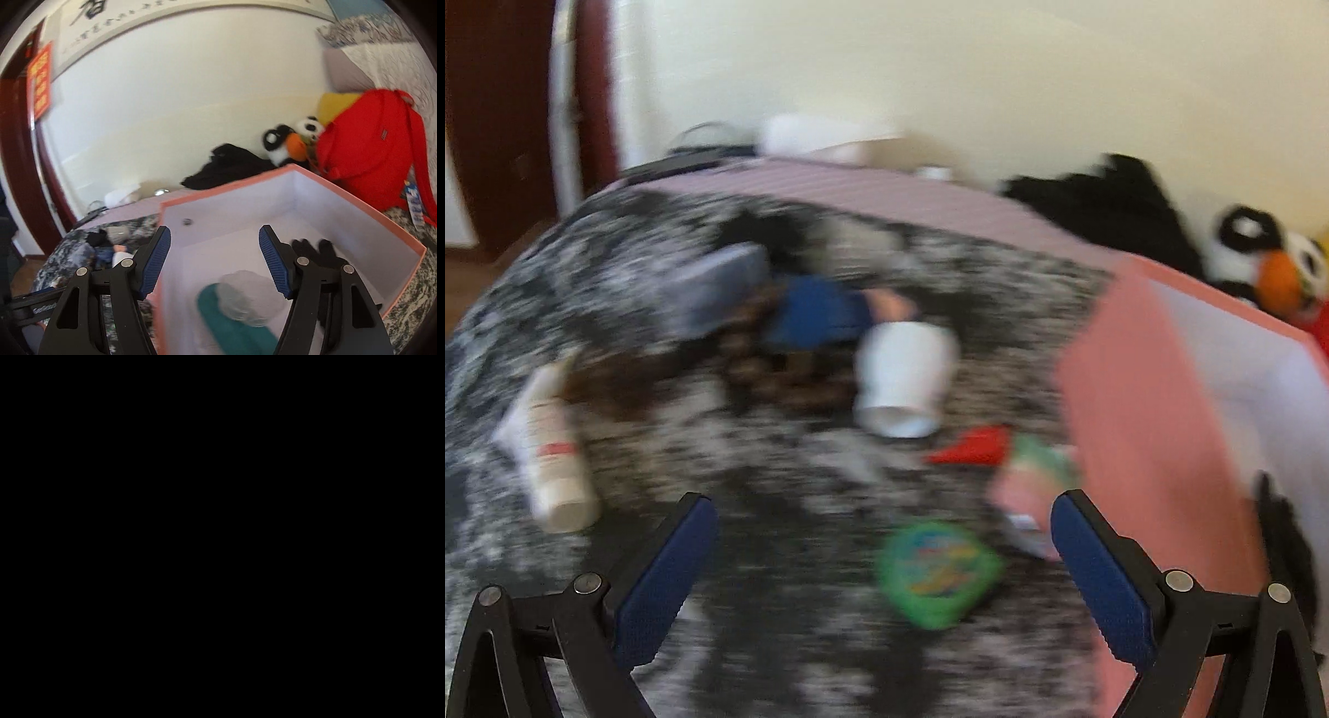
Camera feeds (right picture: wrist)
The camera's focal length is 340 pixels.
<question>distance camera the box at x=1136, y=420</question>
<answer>0.191 m.</answer>
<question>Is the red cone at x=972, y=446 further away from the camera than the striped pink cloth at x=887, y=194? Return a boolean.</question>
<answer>False</answer>
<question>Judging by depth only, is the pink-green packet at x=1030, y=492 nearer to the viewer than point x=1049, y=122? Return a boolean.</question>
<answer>True</answer>
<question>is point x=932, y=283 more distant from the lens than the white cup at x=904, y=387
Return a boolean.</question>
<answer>True</answer>
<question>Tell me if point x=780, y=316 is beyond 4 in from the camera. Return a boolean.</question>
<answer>True</answer>
